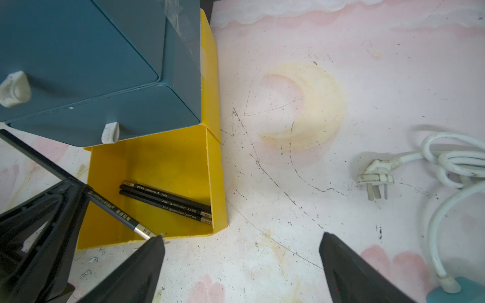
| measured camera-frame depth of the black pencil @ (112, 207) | 14.8 centimeters |
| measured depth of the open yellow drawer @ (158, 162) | 29.0 centimeters |
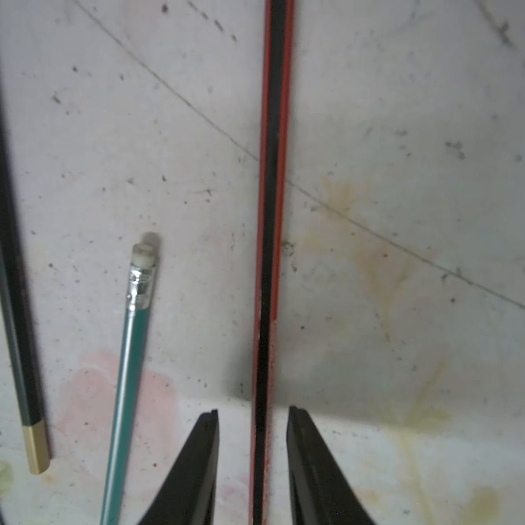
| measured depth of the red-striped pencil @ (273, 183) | 8.8 centimeters |
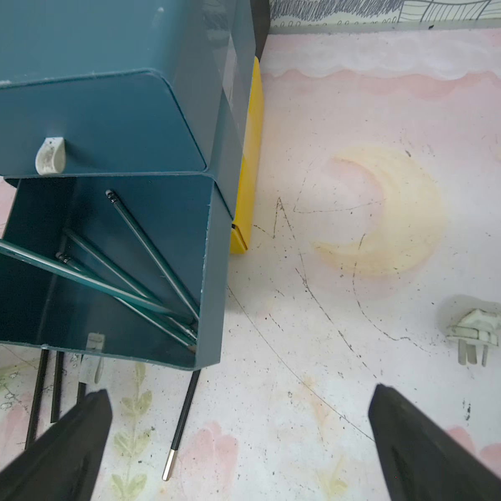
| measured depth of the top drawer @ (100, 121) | 15.5 centimeters |
